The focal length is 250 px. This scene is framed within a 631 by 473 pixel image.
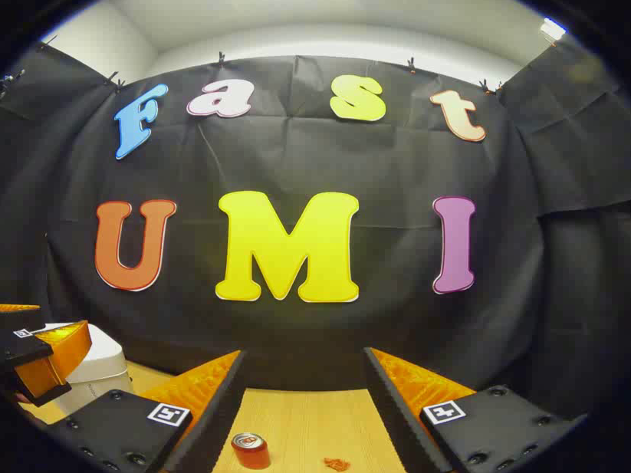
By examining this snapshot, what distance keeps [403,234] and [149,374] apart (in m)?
0.89

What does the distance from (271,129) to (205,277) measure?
1.700ft

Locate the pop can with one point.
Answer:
(251, 451)

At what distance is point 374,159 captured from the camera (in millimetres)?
673

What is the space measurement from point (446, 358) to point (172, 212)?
943 mm

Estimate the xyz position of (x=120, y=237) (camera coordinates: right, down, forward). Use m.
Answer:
(-0.559, -0.003, 0.544)

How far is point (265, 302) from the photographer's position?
22.01 inches

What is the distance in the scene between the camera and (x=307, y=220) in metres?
0.60

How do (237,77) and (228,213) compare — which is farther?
(237,77)

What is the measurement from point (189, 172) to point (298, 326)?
1.823ft

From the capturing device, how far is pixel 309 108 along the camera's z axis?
0.70 meters

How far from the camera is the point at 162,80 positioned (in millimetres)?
661

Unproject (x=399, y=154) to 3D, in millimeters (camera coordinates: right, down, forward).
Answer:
(258, -287, 688)

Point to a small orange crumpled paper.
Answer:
(336, 464)

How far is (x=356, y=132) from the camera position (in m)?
0.70

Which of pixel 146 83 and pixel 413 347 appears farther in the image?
pixel 146 83

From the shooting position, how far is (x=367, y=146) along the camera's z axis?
2.246 feet

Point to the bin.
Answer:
(103, 366)

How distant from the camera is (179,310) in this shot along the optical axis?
53.8 cm

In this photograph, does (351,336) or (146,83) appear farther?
(146,83)
